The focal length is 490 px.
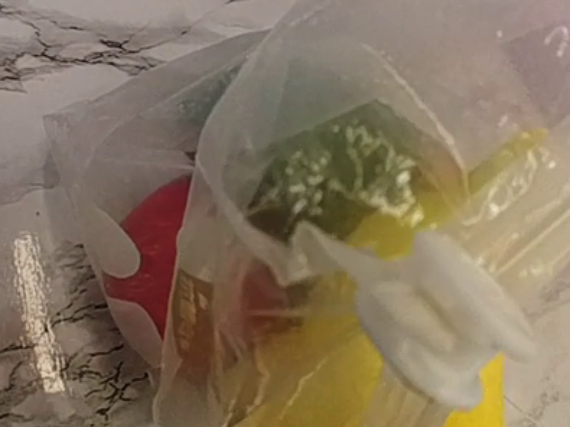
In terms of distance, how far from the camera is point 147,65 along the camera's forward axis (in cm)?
27.2

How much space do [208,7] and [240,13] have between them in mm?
24

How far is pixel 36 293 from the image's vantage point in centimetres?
20.0

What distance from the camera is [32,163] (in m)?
0.220

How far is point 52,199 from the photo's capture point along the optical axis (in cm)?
21.9

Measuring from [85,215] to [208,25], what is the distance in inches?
6.20

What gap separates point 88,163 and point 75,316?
76 millimetres

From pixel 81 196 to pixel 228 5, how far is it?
0.582 ft

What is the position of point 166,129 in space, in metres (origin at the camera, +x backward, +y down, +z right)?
(-0.263, -0.046, -0.066)

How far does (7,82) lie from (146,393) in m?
0.172

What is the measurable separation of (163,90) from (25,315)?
0.145m

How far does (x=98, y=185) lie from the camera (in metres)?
0.230

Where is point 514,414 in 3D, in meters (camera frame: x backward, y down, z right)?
(-0.296, 0.144, 0.158)

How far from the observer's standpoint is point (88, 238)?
214 mm

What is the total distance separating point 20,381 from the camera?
0.182 metres

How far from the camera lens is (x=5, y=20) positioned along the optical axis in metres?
0.237

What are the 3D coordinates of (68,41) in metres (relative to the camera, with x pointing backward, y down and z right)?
(-0.253, -0.097, -0.128)

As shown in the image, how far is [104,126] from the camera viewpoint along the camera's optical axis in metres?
0.246
